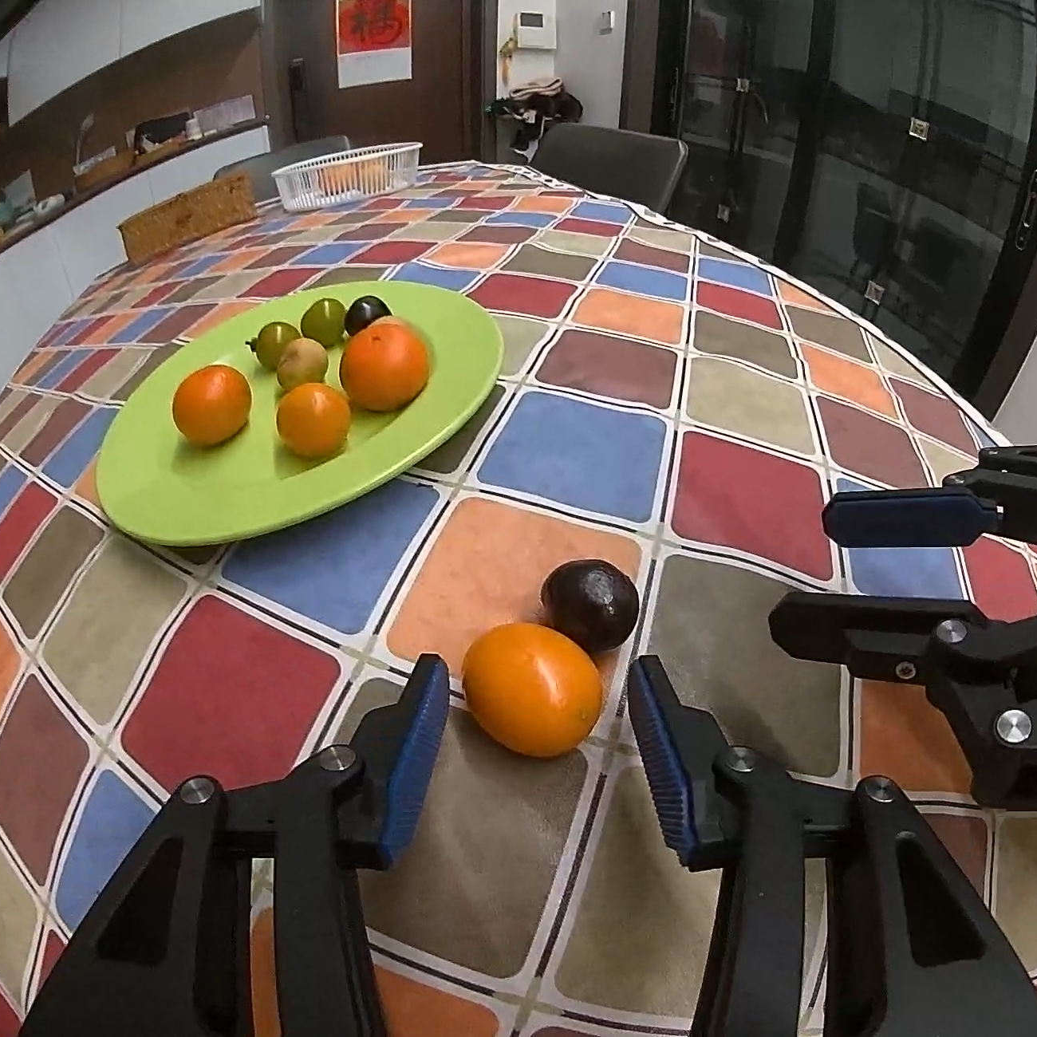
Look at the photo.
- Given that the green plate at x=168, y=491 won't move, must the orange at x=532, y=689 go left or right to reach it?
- left
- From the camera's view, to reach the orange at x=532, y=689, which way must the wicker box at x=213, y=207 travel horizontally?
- right
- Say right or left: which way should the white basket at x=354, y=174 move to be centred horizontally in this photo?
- right
